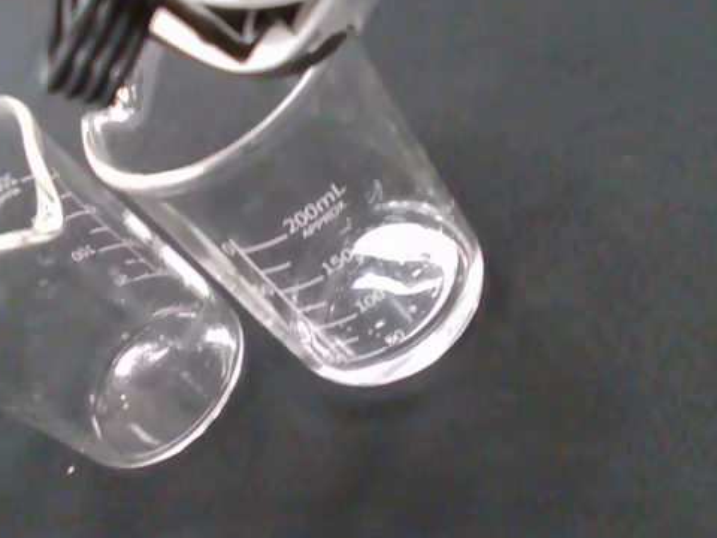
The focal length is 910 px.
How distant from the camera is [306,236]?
8.05 inches

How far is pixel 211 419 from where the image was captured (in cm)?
27.4

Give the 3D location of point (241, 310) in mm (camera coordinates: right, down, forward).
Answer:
(-38, 13, 295)

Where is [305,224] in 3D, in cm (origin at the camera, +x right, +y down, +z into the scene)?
(-1.2, -1.0, 20.2)

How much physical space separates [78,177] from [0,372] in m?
0.058

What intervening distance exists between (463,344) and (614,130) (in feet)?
0.260

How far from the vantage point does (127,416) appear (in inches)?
11.12

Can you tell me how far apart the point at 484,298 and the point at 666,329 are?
5.1 cm

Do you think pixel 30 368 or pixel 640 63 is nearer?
pixel 30 368

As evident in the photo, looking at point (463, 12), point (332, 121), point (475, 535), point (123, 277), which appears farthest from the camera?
point (463, 12)

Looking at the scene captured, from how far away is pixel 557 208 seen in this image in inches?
10.24

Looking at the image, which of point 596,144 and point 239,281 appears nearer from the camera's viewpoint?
point 239,281

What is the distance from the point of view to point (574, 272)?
0.245m

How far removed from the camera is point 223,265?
0.700ft

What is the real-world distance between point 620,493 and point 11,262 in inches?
5.92

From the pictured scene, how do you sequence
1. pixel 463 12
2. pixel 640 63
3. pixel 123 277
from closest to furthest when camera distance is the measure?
1. pixel 123 277
2. pixel 640 63
3. pixel 463 12

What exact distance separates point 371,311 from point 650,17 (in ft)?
0.458

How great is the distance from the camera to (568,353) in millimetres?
232

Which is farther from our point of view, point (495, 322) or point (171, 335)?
point (171, 335)

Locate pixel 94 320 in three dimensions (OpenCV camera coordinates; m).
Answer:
(-0.072, 0.014, 0.253)

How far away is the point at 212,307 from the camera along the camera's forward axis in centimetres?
28.4

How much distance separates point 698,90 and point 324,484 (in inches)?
6.04

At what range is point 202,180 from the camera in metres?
0.185
